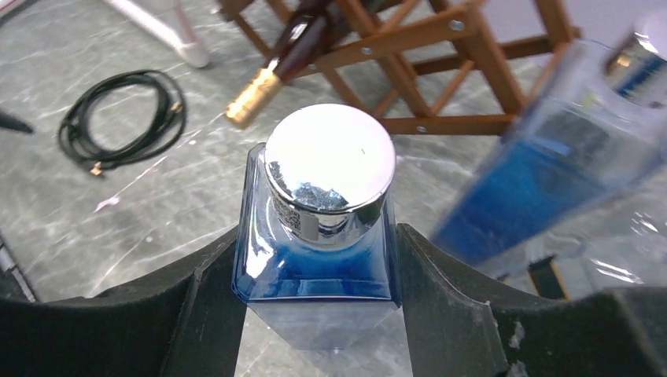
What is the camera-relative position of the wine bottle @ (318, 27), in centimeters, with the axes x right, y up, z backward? [-2.3, 16.8, -35.7]
